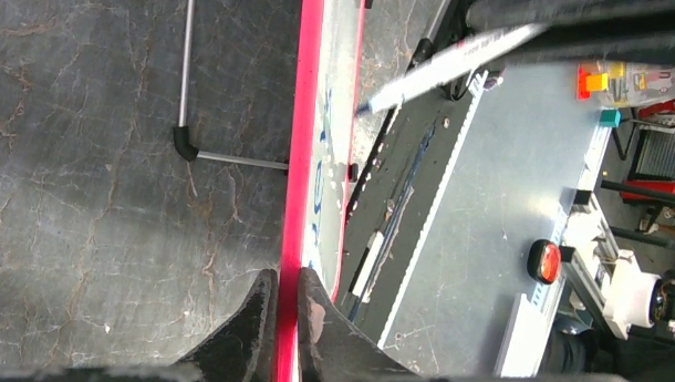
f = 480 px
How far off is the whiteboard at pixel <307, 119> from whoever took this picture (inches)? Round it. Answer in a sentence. The range from the camera to the whiteboard at pixel <307, 119> is 6 inches.
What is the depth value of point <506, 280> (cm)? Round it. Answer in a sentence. The estimated depth of point <506, 280> from the camera is 72 centimetres.
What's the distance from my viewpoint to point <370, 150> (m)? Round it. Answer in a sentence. Looking through the camera, point <370, 150> is about 0.48 metres away.
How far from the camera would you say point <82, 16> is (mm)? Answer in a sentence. The depth of point <82, 16> is 276 millimetres.
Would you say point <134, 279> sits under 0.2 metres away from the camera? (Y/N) N
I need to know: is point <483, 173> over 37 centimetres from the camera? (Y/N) Y
